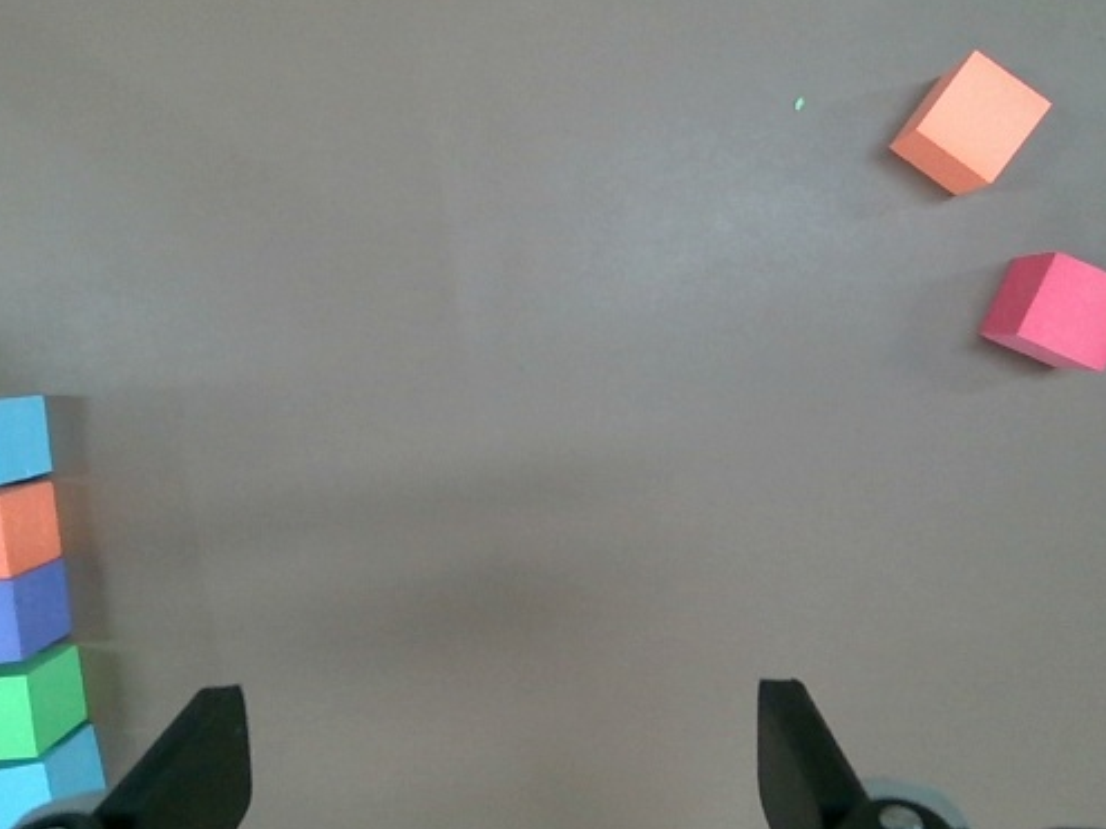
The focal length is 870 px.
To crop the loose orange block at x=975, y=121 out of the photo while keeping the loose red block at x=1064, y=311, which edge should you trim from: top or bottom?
Top

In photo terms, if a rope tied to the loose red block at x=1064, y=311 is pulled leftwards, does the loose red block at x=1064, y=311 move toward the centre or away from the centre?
Toward the centre

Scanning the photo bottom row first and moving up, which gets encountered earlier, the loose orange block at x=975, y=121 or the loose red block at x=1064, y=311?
The loose red block

